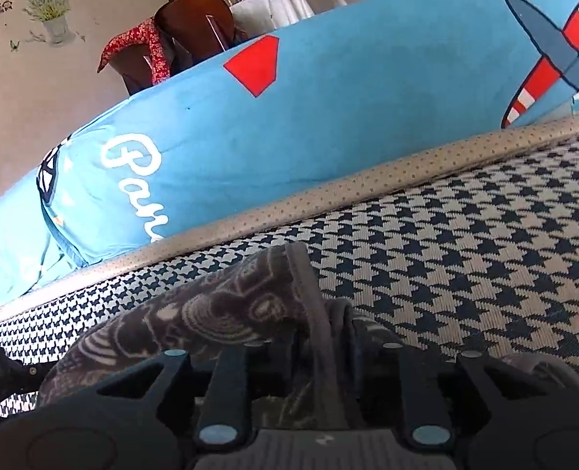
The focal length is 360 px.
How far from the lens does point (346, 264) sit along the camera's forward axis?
0.260m

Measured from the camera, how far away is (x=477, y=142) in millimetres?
292

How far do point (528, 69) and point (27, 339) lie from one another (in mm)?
683

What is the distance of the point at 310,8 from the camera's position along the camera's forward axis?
5.086 feet

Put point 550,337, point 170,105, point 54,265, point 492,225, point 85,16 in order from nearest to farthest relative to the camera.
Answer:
point 550,337 < point 492,225 < point 170,105 < point 54,265 < point 85,16

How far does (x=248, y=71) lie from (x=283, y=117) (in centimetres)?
6.0

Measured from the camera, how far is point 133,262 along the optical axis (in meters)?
0.399

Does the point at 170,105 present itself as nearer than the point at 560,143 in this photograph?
No

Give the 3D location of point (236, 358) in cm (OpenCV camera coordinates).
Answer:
(-1.3, 3.0, 8.5)

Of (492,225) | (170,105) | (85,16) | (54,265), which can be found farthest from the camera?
(85,16)

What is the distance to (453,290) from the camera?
0.200 meters

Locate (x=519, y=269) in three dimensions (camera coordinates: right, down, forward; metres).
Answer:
(0.137, 0.020, 0.186)

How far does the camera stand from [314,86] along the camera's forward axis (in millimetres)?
322

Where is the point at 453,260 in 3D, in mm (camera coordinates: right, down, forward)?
(105, 16, 216)

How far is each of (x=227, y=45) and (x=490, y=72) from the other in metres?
1.255

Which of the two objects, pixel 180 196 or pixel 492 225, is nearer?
pixel 492 225

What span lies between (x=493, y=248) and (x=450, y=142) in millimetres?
143

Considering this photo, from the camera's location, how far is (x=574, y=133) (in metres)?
0.255

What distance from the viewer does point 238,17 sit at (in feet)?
5.145

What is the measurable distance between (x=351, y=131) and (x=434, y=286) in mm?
178

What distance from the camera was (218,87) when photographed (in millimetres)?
340

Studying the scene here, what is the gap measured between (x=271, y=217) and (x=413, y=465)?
304 mm

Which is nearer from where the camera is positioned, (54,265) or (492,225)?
(492,225)
